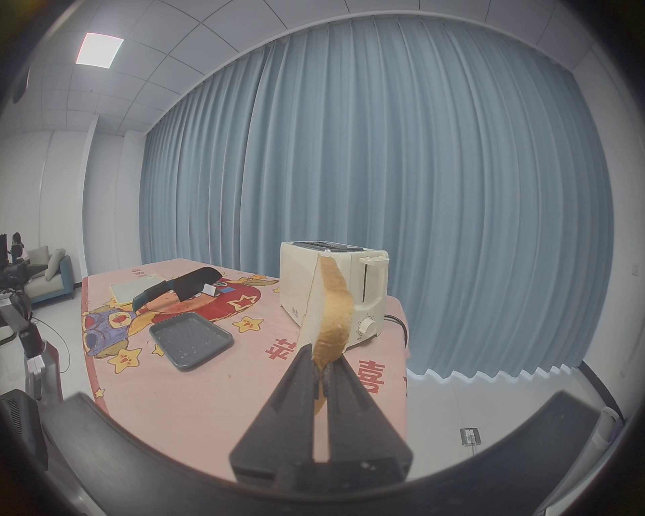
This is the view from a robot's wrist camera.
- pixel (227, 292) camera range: 47.7 centimetres
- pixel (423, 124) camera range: 77.1 centimetres
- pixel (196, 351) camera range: 21.8 centimetres
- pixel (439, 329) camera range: 91.3 centimetres
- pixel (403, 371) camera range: 21.4 centimetres
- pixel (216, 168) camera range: 134.0 centimetres
